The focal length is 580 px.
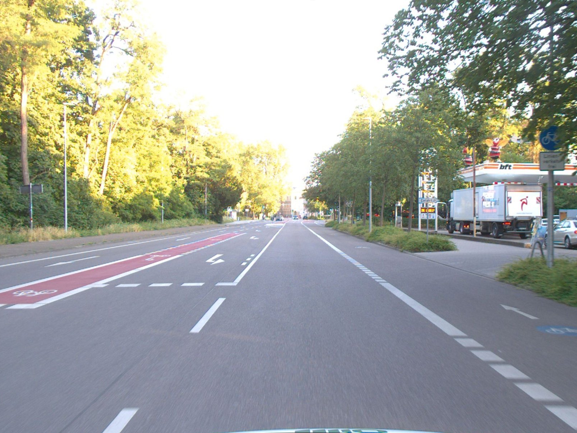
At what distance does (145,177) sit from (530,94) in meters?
54.3

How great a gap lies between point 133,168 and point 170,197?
13.6 meters

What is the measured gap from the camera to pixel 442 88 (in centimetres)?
1397

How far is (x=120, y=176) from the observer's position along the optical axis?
194 ft

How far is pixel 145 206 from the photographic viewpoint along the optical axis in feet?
200

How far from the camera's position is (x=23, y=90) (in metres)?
36.9

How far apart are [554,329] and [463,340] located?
177 cm

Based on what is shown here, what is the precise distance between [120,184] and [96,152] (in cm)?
465

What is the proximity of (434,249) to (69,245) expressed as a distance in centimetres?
1926

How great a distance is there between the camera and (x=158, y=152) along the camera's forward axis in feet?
206

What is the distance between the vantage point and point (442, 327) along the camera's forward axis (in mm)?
8203

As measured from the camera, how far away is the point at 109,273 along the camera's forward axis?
15.9 m

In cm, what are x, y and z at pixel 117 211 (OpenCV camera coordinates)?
(-1622, -48, 5578)

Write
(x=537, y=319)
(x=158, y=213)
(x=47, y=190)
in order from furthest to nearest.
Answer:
1. (x=158, y=213)
2. (x=47, y=190)
3. (x=537, y=319)

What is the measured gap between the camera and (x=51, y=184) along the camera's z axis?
135 feet

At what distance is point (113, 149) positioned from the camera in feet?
191

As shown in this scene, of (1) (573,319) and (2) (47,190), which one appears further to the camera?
(2) (47,190)

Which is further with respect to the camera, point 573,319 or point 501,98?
point 501,98

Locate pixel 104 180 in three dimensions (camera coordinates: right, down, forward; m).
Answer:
(-16.59, -3.10, 53.12)

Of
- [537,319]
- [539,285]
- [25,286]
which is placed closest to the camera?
[537,319]

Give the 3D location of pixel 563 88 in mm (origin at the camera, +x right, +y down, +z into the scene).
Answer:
(5352, -2380, 11147)

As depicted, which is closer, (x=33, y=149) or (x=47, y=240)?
(x=47, y=240)

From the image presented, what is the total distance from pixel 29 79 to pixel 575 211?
56.1 m
